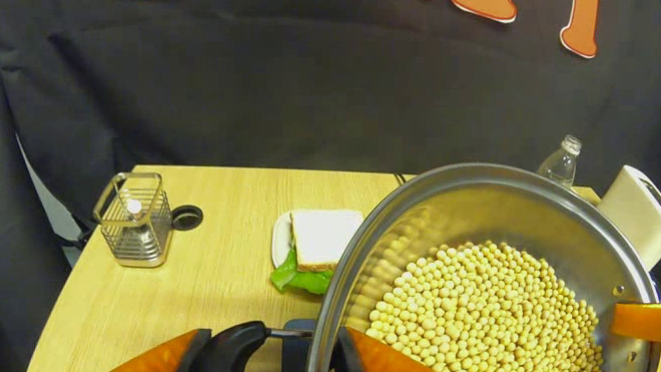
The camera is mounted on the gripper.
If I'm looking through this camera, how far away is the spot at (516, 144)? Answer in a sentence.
The spot at (516, 144) sits about 65.1 centimeters away.
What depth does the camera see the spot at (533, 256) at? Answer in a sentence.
It's roughly 22.4 centimeters from the lens.
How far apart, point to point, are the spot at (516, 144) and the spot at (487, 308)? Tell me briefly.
Somewhere around 60.0 centimeters.
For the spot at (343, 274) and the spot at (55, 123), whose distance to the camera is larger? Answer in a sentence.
The more distant is the spot at (55, 123).
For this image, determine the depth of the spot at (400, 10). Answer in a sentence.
It's 44.8 centimeters away.
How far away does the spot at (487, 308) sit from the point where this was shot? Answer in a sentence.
I'd say 19.2 centimeters.
